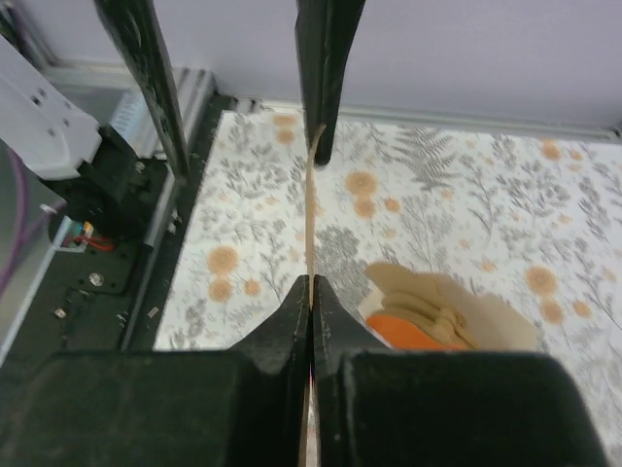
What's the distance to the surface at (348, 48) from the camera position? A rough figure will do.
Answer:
Looks like 5 inches.
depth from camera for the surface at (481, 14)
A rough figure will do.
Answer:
It's about 20 inches away.
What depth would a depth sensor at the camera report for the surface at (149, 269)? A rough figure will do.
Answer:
Around 19 inches.
